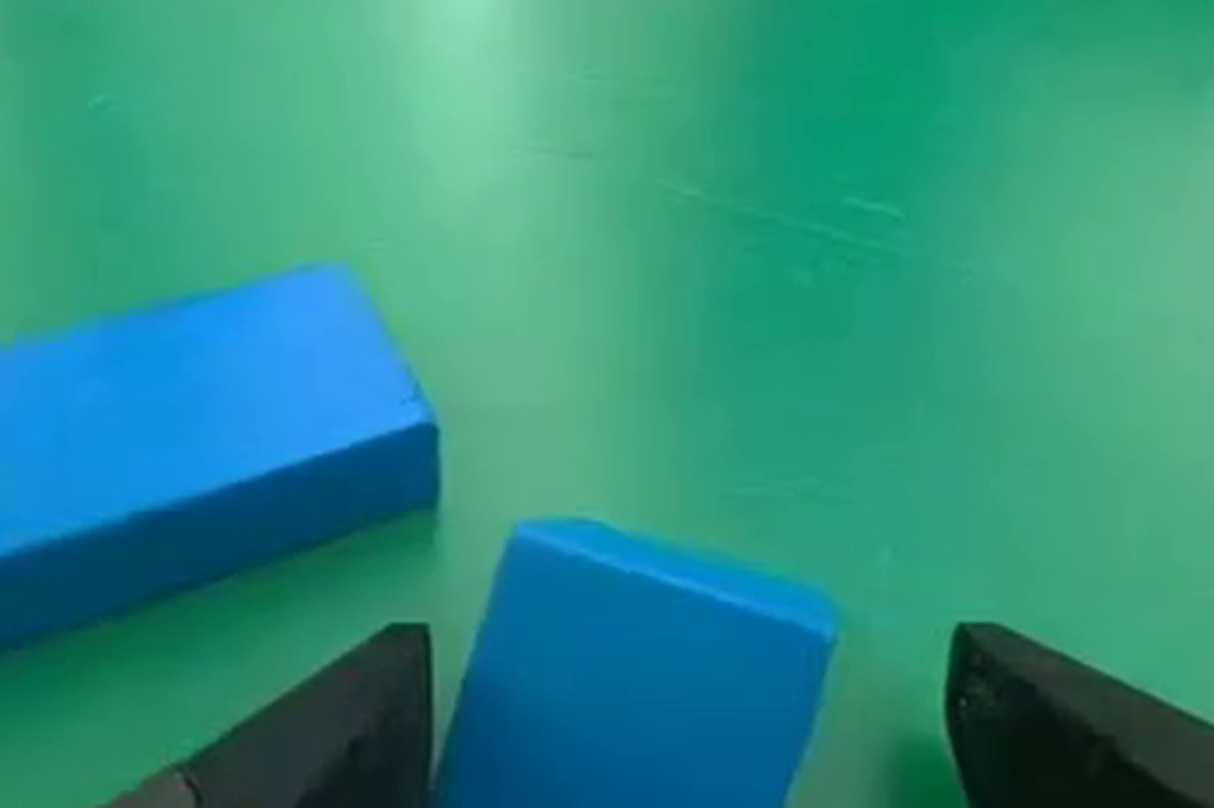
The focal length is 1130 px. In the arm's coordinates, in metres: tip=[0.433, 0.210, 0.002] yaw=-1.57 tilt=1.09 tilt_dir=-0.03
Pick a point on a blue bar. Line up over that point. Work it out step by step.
Blue bar: pixel (103, 470)
Where the gripper would land: (684, 663)
Error right in the image ~ -0.055 m
Error up in the image ~ 0.011 m
Image right, in the arm's axes = (cos(yaw), sin(yaw)) = (cos(-1.57), sin(-1.57)) = (0.001, -1.000)
Image up, in the arm's axes = (-sin(yaw), cos(yaw)) = (1.000, 0.001)
Move = error right * image right + error up * image up = -0.055 * (0.001, -1.000) + 0.011 * (1.000, 0.001) = (0.011, 0.055) m
Target = tip + move = (0.433, 0.210) + (0.011, 0.055) = (0.444, 0.265) m
Distance to move = sqrt(0.011**2 + 0.055**2) = 0.056 m
Lined up before moving (within 0.02 m)? 0.056 >= 0.02, so no
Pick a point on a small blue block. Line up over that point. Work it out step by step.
Small blue block: pixel (638, 711)
Where the gripper would land: (684, 663)
Error right in the image ~ -0.005 m
Error up in the image ~ -0.008 m
Image right, in the arm's axes = (cos(yaw), sin(yaw)) = (cos(-1.57), sin(-1.57)) = (0.001, -1.000)
Image up, in the arm's axes = (-sin(yaw), cos(yaw)) = (1.000, 0.001)
Move = error right * image right + error up * image up = -0.005 * (0.001, -1.000) + (-0.008) * (1.000, 0.001) = (-0.008, 0.005) m
Target = tip + move = (0.433, 0.210) + (-0.008, 0.005) = (0.425, 0.215) m
Distance to move = sqrt((-0.008)**2 + 0.005**2) = 0.009 m
Lined up before moving (within 0.02 m)? 0.009 < 0.02, so yes
